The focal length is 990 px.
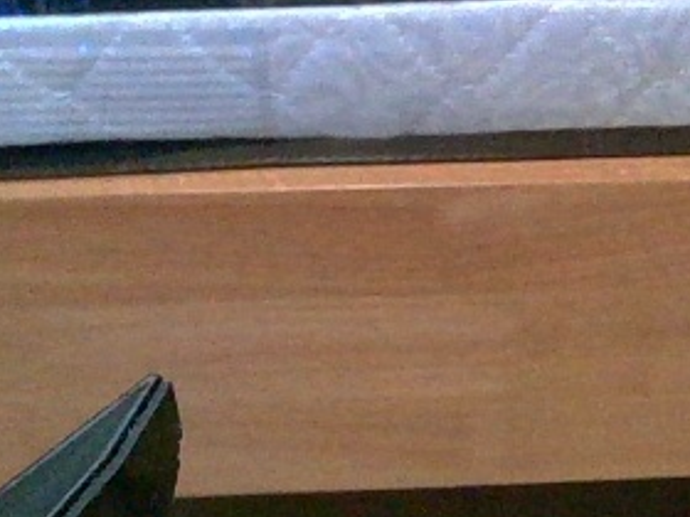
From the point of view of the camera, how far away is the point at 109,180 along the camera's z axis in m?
0.376

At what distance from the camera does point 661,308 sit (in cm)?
38.9

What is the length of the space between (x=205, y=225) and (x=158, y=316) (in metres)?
0.046

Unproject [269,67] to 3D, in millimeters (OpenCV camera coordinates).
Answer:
(-27, -71, 366)

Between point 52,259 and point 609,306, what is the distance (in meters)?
0.215

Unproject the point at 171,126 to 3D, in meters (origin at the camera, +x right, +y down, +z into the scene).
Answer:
(-0.064, -0.050, 0.377)

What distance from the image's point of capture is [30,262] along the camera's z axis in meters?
0.385

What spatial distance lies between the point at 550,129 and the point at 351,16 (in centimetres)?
8.9

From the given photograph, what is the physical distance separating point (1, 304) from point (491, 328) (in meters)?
0.189

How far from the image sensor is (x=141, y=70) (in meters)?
0.367

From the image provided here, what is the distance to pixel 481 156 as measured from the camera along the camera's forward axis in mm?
381

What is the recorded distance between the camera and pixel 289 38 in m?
0.360

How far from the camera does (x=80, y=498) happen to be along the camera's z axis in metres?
0.084

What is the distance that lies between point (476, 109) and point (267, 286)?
0.346 feet

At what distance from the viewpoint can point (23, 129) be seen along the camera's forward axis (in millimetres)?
377

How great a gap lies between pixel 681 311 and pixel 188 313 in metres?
0.197

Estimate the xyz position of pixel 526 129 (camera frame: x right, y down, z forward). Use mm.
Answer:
(71, -51, 377)

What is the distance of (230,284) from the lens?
386 millimetres
